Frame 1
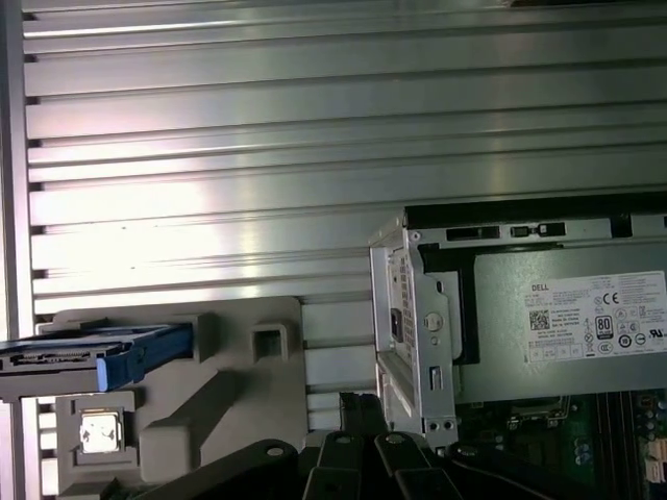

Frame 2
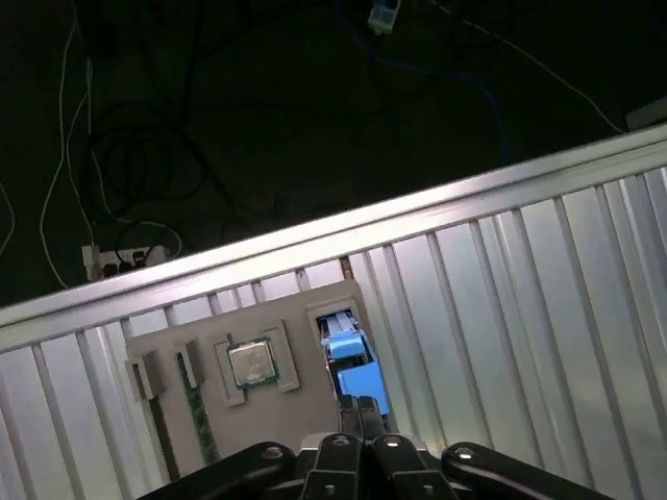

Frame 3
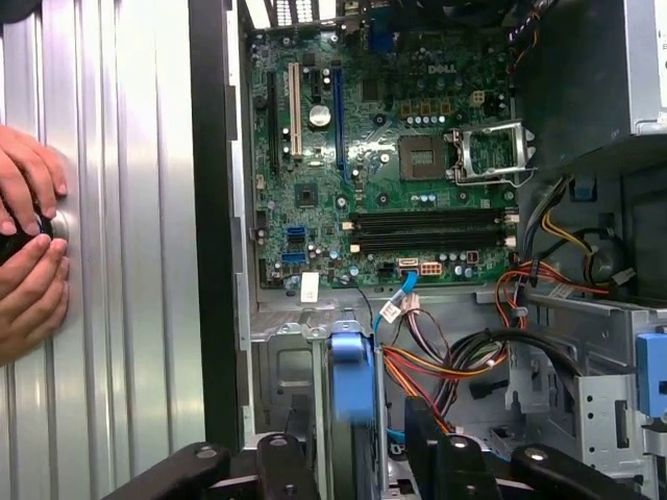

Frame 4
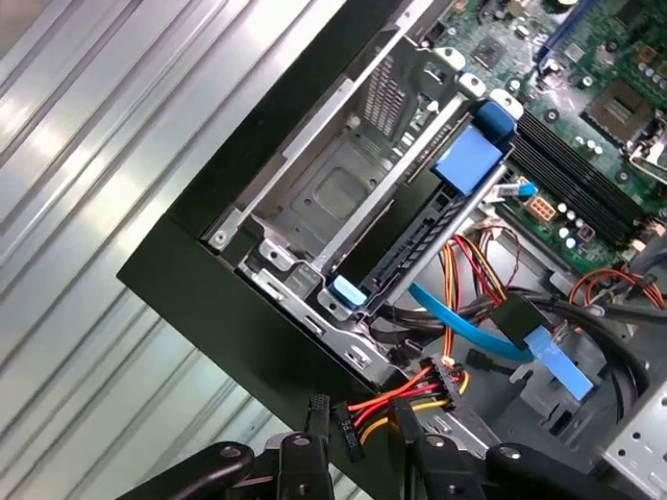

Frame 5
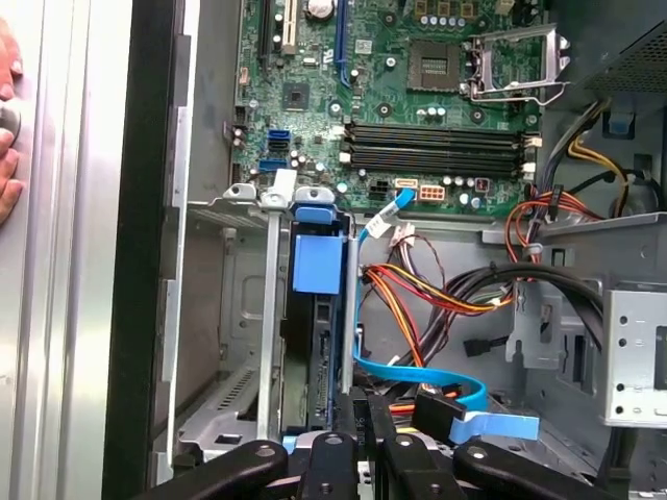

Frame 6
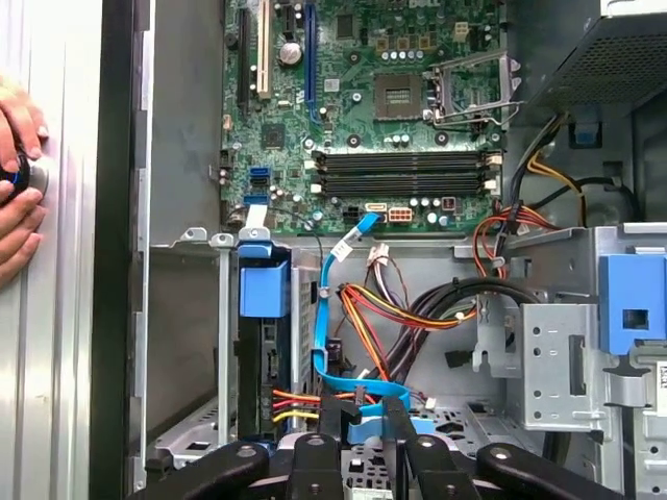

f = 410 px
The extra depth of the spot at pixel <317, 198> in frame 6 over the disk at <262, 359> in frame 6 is 0.14 metres.
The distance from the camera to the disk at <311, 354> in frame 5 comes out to 0.19 metres.
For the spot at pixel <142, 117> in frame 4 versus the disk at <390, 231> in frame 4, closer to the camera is the disk at <390, 231> in frame 4.
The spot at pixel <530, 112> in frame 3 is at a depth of 0.37 metres.
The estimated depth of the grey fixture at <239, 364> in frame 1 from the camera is 0.36 metres.
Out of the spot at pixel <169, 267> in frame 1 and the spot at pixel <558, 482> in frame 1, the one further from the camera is the spot at pixel <169, 267> in frame 1.
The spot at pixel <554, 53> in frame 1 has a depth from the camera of 0.38 metres.
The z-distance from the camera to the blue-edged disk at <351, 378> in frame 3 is 0.24 metres.
